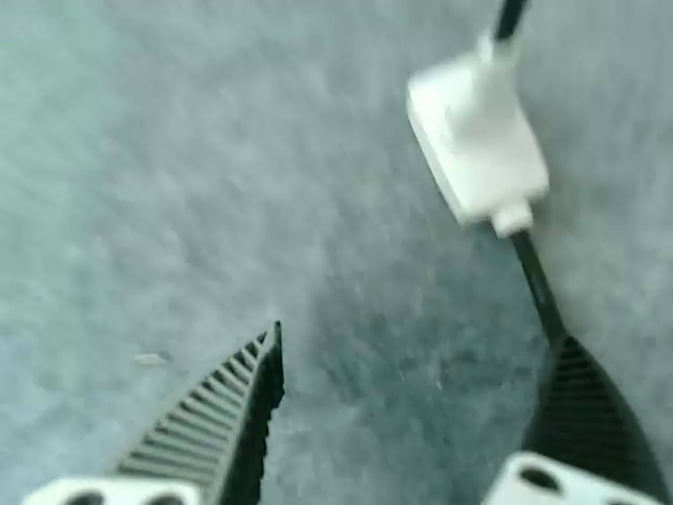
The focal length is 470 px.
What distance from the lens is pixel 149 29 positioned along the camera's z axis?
20.1cm

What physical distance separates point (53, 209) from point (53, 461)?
0.09 metres

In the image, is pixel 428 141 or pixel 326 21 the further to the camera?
pixel 326 21

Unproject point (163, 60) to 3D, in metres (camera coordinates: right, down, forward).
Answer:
(-0.070, -0.079, 0.195)

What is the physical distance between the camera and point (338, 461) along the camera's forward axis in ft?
0.47

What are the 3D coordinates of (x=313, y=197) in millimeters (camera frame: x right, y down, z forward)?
(-7, -20, 169)

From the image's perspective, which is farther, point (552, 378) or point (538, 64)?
point (538, 64)

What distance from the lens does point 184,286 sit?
0.540 ft

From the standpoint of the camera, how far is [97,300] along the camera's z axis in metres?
0.17

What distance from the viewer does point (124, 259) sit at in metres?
0.17

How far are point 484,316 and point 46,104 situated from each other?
19.0 centimetres

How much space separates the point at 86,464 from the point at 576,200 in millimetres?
180

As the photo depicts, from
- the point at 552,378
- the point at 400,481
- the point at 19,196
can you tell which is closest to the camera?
the point at 552,378

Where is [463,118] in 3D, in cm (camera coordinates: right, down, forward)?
(3.9, -4.1, 14.4)

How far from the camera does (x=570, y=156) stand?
0.16m

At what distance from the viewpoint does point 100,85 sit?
0.641 feet

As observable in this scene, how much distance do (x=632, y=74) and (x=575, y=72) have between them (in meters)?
0.02

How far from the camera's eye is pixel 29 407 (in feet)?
0.52

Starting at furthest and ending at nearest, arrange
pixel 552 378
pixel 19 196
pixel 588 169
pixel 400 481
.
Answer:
pixel 19 196 > pixel 588 169 > pixel 400 481 > pixel 552 378

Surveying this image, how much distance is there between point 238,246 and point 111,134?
73 mm

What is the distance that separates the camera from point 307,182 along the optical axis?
6.74 inches

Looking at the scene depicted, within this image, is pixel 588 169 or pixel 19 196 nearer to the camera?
pixel 588 169
